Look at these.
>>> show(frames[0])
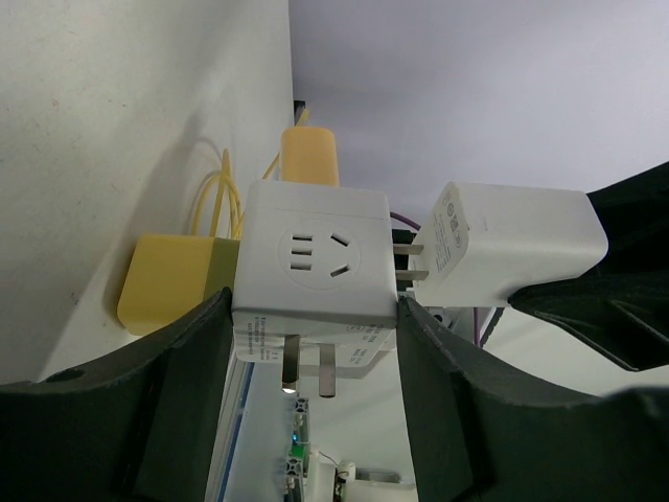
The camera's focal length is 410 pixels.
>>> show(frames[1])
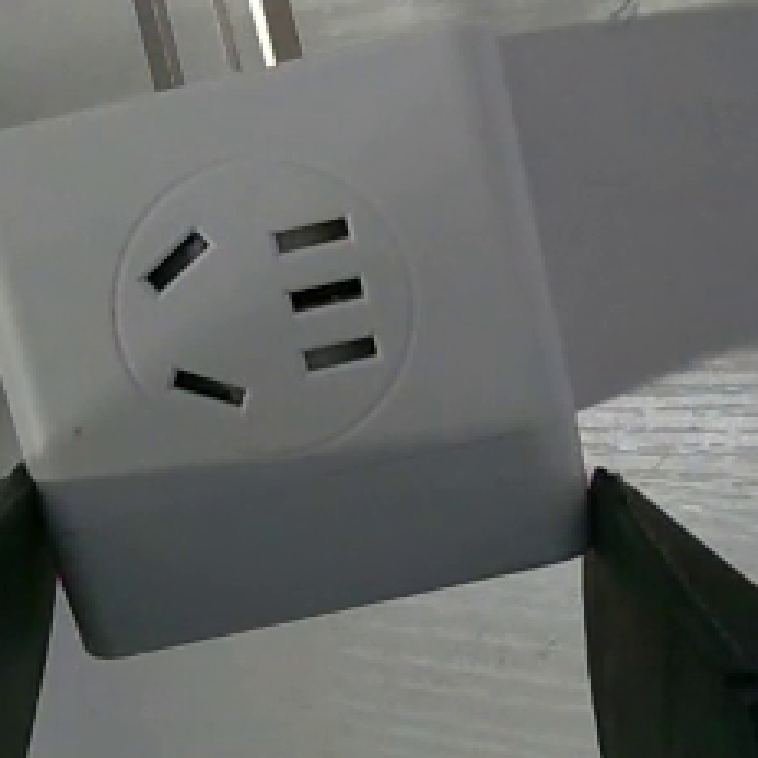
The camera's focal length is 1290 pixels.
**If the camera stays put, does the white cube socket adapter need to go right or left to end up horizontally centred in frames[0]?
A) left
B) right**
A) left

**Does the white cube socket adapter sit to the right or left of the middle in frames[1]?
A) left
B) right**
A) left

